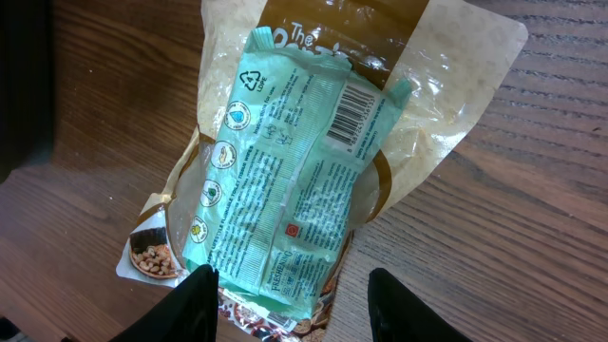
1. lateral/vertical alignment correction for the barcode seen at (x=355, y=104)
right 2 cm, up 4 cm
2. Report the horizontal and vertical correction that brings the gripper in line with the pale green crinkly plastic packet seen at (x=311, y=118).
right 0 cm, up 4 cm
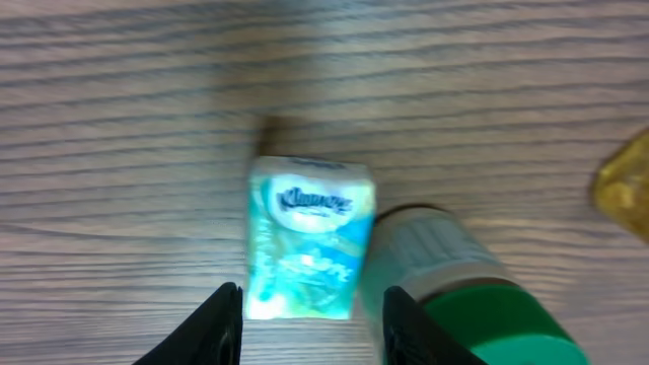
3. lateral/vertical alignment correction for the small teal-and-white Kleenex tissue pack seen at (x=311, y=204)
left 0 cm, up 1 cm
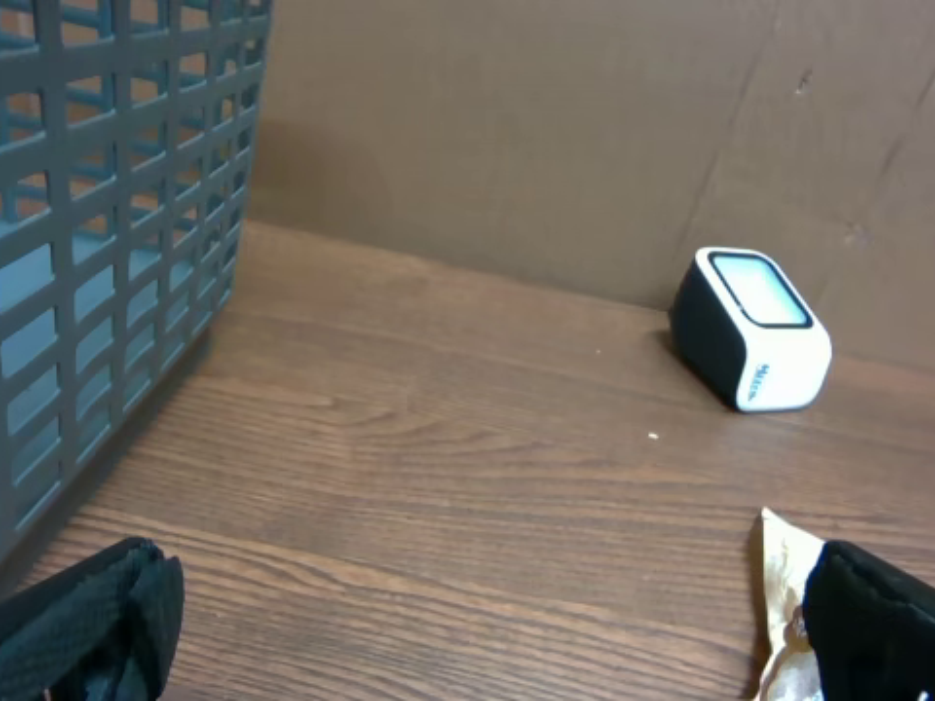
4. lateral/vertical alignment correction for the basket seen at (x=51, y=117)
left 12 cm, up 5 cm
